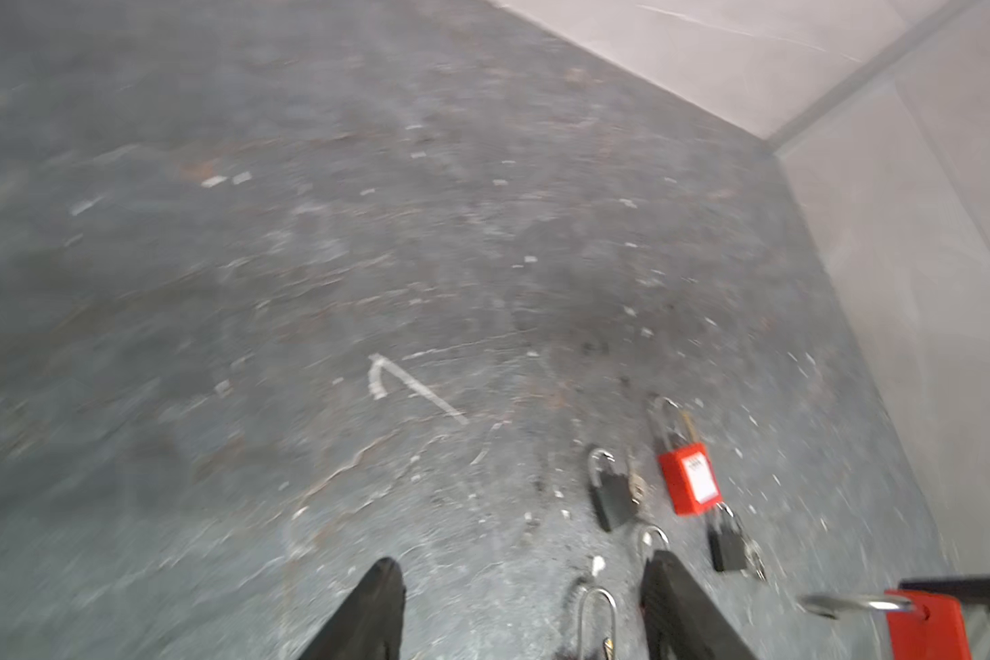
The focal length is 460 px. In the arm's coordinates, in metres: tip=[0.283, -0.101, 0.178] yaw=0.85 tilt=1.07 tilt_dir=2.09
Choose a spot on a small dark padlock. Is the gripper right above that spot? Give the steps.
Small dark padlock: at (610, 486)
Where the gripper would land: (339, 600)
Gap right in the picture ≈ 0.170 m
Gap up in the picture ≈ 0.066 m
Picture right, in the arm's axes = (cos(yaw), sin(yaw)) = (cos(0.85), sin(0.85)) = (0.660, 0.751)
Picture up, in the arm's axes = (-sin(yaw), cos(yaw)) = (-0.751, 0.660)
Move = gap right * picture right + gap up * picture up = 0.170 * (0.660, 0.751) + 0.066 * (-0.751, 0.660) = (0.063, 0.171) m
New position = tip + move = (0.283, -0.101) + (0.063, 0.171) = (0.346, 0.070) m
Length of the move = sqrt(0.063^2 + 0.171^2) = 0.182 m
Lined up (within 0.02 m)? 0.182 >= 0.02, so no
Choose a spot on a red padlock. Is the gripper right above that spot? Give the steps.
Red padlock: at (686, 466)
Where the gripper would land: (339, 600)
Gap right in the picture ≈ 0.245 m
Gap up in the picture ≈ 0.086 m
Picture right, in the arm's axes = (cos(yaw), sin(yaw)) = (cos(0.85), sin(0.85)) = (0.660, 0.751)
Picture up, in the arm's axes = (-sin(yaw), cos(yaw)) = (-0.751, 0.660)
Move = gap right * picture right + gap up * picture up = 0.245 * (0.660, 0.751) + 0.086 * (-0.751, 0.660) = (0.097, 0.241) m
New position = tip + move = (0.283, -0.101) + (0.097, 0.241) = (0.380, 0.140) m
Length of the move = sqrt(0.097^2 + 0.241^2) = 0.260 m
Lined up (within 0.02 m)? 0.260 >= 0.02, so no
